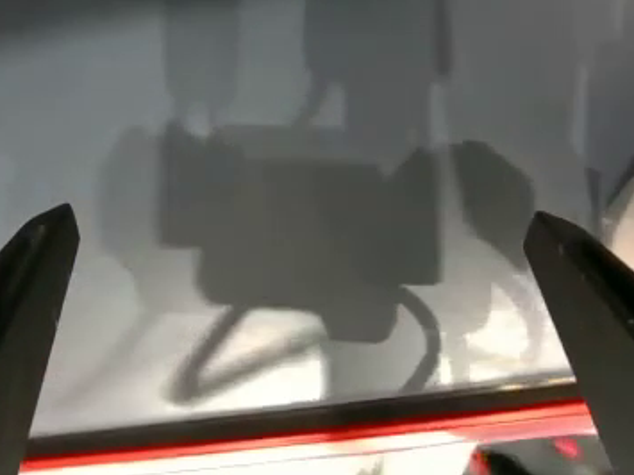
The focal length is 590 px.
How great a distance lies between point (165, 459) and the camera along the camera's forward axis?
0.609ft

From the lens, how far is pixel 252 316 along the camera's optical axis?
18.6 cm

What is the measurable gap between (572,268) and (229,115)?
0.11 meters

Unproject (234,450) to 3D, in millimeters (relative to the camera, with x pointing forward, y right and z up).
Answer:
(184, -26, -68)

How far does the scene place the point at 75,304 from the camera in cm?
18.7

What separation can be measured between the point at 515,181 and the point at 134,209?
0.12 metres

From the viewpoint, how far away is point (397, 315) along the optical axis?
18.5cm

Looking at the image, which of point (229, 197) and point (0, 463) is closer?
point (0, 463)

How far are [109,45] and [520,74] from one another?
0.13 metres

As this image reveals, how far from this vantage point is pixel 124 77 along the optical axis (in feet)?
0.60

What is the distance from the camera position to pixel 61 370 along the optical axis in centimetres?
18.7

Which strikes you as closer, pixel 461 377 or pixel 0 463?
pixel 0 463

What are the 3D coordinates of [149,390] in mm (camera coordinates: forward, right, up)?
(187, -55, -50)

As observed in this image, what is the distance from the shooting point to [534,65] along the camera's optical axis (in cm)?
18.1

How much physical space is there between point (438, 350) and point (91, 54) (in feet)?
0.47

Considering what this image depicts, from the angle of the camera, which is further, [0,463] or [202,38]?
[202,38]

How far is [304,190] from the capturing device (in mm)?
185

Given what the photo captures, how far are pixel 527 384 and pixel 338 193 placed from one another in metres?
0.08

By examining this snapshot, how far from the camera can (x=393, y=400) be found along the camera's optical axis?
0.19 metres

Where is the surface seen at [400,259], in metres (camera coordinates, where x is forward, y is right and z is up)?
(0.185, 0.026, -0.007)

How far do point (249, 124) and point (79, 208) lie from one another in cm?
6.1
